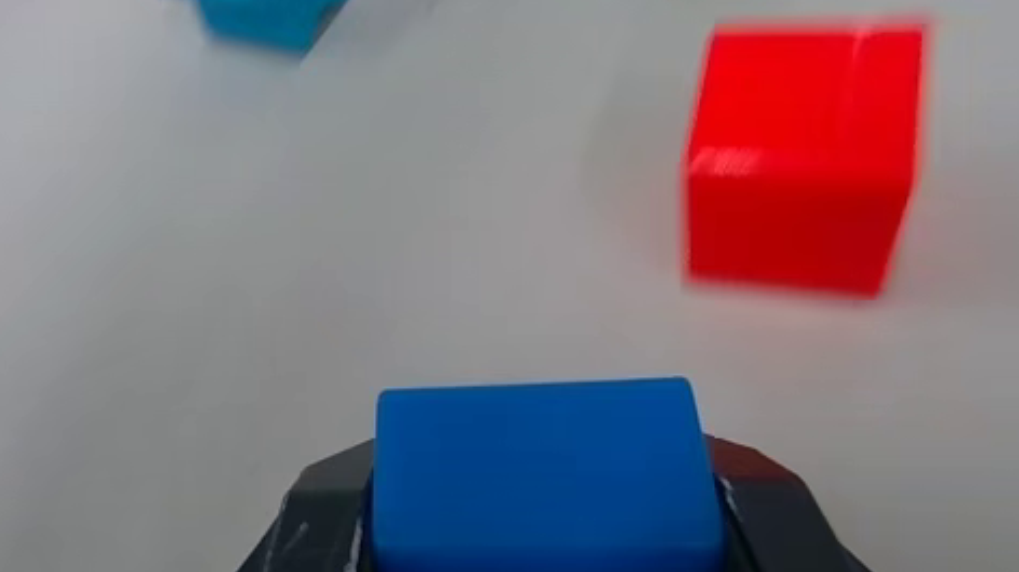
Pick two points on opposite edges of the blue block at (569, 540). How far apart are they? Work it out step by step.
True size: about 2.9 cm
Endpoints: (374, 548), (720, 534)
Apparent size = sqrt((720 - 374)^2 + (548 - 534)^2) = 346 px
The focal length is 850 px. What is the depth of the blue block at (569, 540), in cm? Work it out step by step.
Distance from the camera = focal length * true size / apparent size = 850 * 2.9 / 346 = 7.1 cm
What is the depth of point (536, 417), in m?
0.078
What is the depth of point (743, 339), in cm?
13.6
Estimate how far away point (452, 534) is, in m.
0.071
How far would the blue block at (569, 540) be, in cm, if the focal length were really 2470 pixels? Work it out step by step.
Distance from the camera = focal length * true size / apparent size = 2470 * 2.9 / 346 = 20.7 cm
